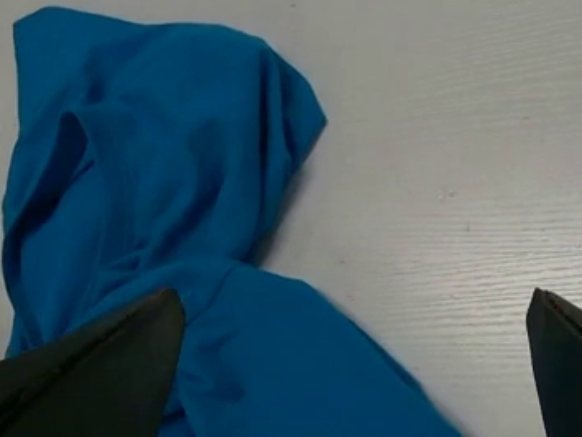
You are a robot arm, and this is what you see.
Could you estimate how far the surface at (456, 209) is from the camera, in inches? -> roughly 13.6 in
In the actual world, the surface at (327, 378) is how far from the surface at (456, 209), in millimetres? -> roughly 114 mm
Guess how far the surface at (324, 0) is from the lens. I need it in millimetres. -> roughly 439 mm
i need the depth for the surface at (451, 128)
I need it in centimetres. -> roughly 36.1 cm
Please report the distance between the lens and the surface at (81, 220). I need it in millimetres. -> roughly 422 mm
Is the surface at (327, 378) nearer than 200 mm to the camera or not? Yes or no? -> no
